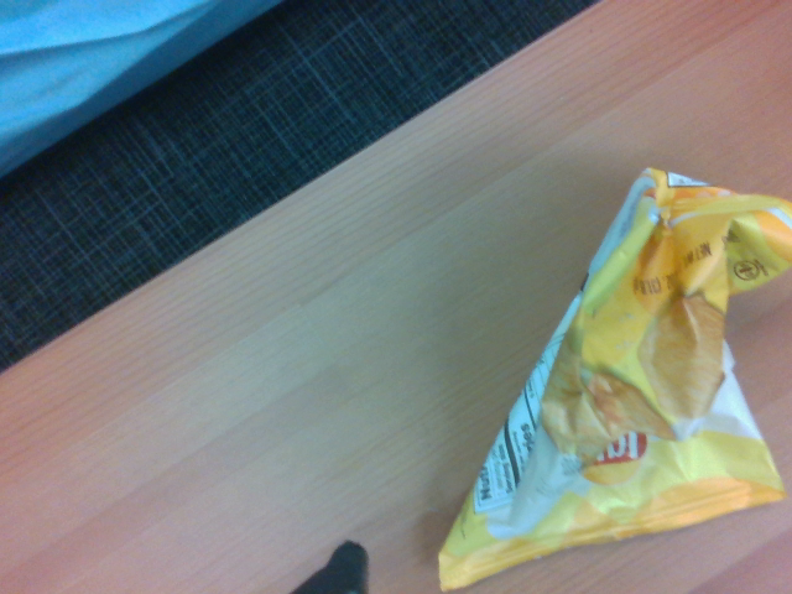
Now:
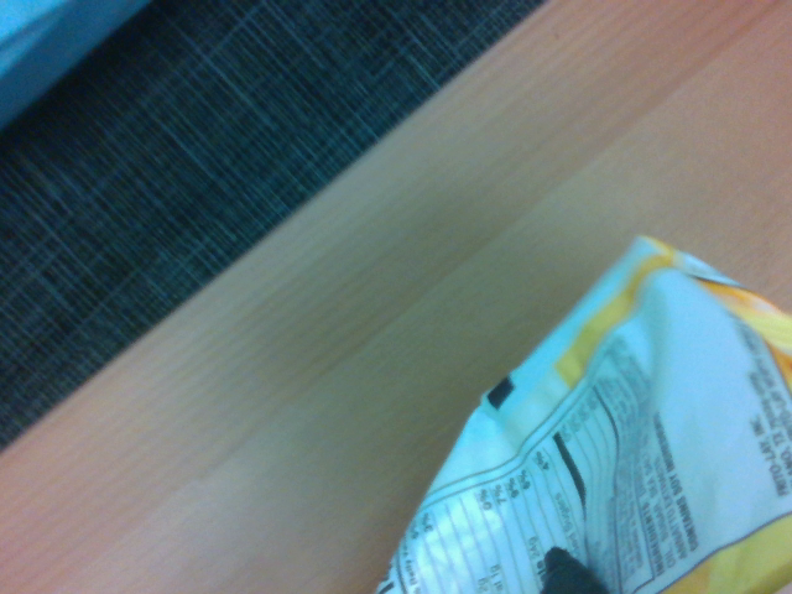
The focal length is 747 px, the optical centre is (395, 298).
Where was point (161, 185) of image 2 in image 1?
[251, 160]
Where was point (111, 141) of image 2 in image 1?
[215, 119]
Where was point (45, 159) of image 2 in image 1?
[158, 126]
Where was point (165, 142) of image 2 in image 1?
[260, 125]
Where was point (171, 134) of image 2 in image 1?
[266, 119]
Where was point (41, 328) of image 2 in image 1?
[133, 268]
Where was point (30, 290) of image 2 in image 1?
[125, 233]
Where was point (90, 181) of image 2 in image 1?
[193, 150]
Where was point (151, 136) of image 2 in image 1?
[249, 119]
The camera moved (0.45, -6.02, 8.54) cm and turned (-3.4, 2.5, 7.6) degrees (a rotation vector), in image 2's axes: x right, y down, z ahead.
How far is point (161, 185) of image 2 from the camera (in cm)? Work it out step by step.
In image 1: (251, 160)
Lens distortion: small
With the camera's turn undone = (251, 160) rotated by (3.4, -2.5, -7.6) degrees = (195, 135)
Shift in y = 135 - 185 = -50 px
Pixels from centre = 135 - 298 = -163 px
Depth = (focal length · move down - pixels from centre · move ahead) / shift = (747 · (-6.02) - (-163) · 8.54) / (-50) = (-4496.94 - (-1392.02)) / (-50) = -3104.92 / (-50) = 62.1 cm
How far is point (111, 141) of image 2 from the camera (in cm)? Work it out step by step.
In image 1: (215, 119)
Lens distortion: small
With the camera's turn undone = (215, 119) rotated by (3.4, -2.5, -7.6) degrees = (151, 97)
Shift in y = 97 - 141 = -44 px
Pixels from centre = 97 - 298 = -201 px
Depth = (focal length · move down - pixels from centre · move ahead) / shift = (747 · (-6.02) - (-201) · 8.54) / (-44) = (-4496.94 - (-1716.54)) / (-44) = -2780.4 / (-44) = 63.2 cm
